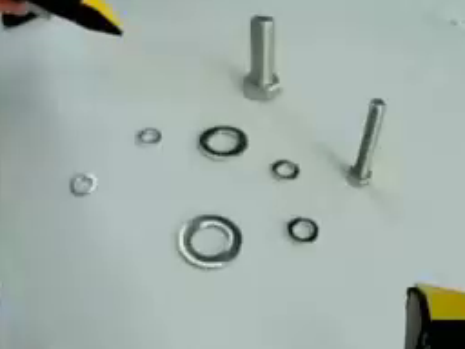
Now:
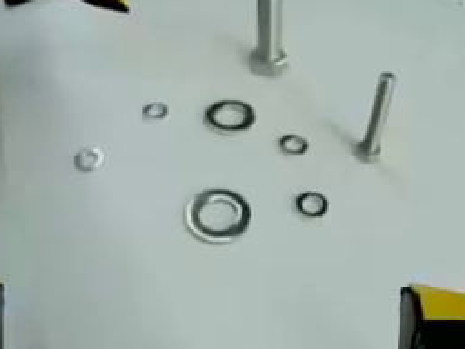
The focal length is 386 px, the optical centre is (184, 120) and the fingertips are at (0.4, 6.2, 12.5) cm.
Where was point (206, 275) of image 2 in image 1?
[200, 299]
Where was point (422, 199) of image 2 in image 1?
[412, 222]
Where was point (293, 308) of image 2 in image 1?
[283, 331]
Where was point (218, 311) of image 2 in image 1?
[210, 335]
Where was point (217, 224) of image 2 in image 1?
[209, 249]
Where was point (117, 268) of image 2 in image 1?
[111, 292]
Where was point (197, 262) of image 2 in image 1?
[190, 287]
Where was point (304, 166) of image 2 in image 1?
[295, 191]
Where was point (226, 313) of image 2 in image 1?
[217, 337]
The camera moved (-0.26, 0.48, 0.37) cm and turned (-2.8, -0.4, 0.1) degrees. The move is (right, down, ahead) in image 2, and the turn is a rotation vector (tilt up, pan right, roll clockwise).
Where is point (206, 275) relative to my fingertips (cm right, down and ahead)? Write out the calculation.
Match in image 1: (200, 299)
Lens distortion: too large to triangulate
Depth ≈ 17.9 cm
Right of the camera ≈ 1.1 cm
Down from the camera ≈ 7.6 cm
From the fingertips = (right, down, depth) - fingertips = (1.1, 7.6, 17.9) - (0.4, 6.2, 12.5) = (0.7, 1.4, 5.4) cm
Is that point where the fingertips would close? no
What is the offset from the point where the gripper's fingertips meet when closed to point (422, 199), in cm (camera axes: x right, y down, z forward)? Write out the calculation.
Match in image 1: (412, 222)
Lens distortion: too large to triangulate
Depth ≈ 19.5 cm
Right of the camera ≈ 14.2 cm
Down from the camera ≈ 4.7 cm
From the fingertips = (right, down, depth) - fingertips = (14.2, 4.7, 19.5) - (0.4, 6.2, 12.5) = (13.8, -1.5, 7.0) cm
Is that point where the fingertips would close? no
